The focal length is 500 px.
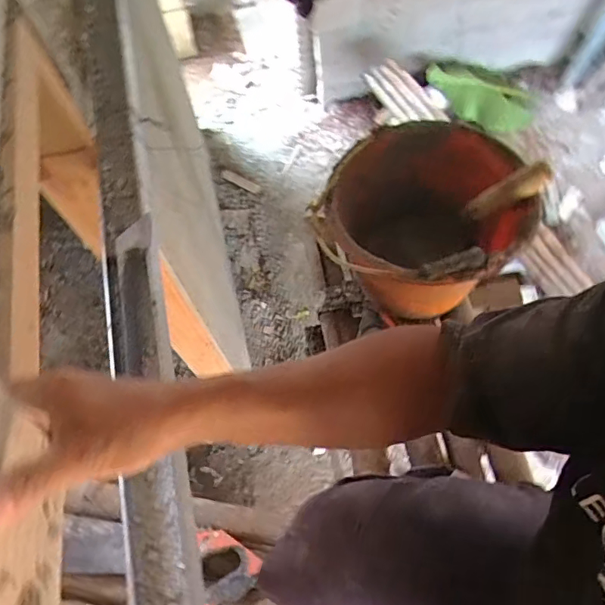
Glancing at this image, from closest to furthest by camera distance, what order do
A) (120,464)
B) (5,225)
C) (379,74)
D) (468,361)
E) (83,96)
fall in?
(120,464), (468,361), (5,225), (83,96), (379,74)

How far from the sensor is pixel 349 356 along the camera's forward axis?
0.347 meters

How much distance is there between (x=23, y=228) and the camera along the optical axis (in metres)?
0.498

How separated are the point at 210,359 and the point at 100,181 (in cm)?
80.7

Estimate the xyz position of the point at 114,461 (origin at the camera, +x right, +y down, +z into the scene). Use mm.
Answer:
(-107, 91, 285)

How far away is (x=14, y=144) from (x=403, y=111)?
252.3cm

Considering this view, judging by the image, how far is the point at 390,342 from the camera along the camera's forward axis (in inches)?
13.66

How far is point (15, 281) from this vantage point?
46.7 centimetres

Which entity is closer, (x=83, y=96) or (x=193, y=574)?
(x=193, y=574)

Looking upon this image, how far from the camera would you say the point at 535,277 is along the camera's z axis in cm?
234.3

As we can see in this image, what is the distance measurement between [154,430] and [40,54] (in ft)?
2.046

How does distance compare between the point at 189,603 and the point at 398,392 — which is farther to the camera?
the point at 189,603

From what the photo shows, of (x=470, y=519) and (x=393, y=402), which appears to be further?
(x=470, y=519)

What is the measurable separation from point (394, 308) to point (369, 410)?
43.9 cm

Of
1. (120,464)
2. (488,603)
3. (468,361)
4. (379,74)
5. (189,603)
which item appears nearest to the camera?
(120,464)

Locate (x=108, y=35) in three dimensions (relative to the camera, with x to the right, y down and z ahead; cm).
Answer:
(-39.1, -53.9, 100.9)

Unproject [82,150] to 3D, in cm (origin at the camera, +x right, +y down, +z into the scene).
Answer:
(-33.3, -23.0, 76.0)

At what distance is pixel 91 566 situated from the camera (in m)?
0.741

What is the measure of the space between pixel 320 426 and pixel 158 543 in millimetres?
342

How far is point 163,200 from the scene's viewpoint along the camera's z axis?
192.6 cm

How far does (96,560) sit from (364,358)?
0.627m

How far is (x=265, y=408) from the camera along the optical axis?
1.086ft

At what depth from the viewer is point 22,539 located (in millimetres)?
283
